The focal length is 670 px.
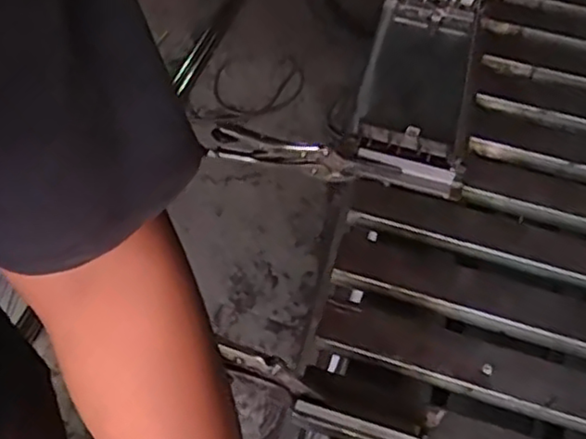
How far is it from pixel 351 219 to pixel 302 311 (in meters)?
0.911

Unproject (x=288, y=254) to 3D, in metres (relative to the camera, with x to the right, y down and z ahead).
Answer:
(-0.014, 0.087, 1.689)

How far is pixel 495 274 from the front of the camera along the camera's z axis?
68.7 cm

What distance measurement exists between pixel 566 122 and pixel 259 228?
1.022m

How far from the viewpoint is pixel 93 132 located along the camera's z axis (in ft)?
0.987

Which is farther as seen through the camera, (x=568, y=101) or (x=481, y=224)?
(x=568, y=101)

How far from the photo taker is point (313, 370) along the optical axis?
23.65 inches

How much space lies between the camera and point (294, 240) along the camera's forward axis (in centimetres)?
168.4

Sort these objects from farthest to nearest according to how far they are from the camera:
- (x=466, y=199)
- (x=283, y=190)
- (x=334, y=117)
1. (x=334, y=117)
2. (x=283, y=190)
3. (x=466, y=199)

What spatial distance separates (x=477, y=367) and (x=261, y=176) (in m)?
1.184

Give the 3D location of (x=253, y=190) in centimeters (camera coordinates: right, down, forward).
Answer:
(-10.7, -7.7, 177.2)

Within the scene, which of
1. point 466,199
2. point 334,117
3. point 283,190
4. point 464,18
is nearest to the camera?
point 466,199

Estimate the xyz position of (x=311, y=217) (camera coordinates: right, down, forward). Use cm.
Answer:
(4.3, -0.6, 176.7)

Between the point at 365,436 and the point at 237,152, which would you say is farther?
the point at 237,152

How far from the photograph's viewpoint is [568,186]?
74.0 cm

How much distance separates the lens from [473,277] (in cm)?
68.1

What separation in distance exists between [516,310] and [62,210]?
18.76 inches

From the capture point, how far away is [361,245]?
0.691 m

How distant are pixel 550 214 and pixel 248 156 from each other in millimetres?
318

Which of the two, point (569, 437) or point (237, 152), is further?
point (237, 152)

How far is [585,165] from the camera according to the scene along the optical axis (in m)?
0.758

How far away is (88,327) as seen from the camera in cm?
36.6

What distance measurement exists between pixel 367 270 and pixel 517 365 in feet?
0.511
